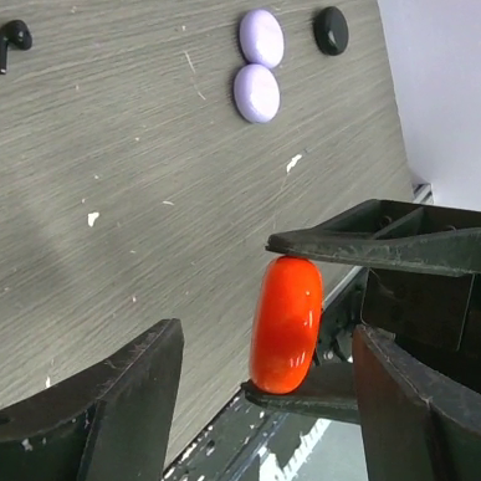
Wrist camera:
Query: need to line the fingers up with the black earbud at (14, 31), which way, left or right?
Result: left
Query: After going 0.12 m forward, am I still short of the black earbud at (14, 31)? Yes or no?
Result: yes
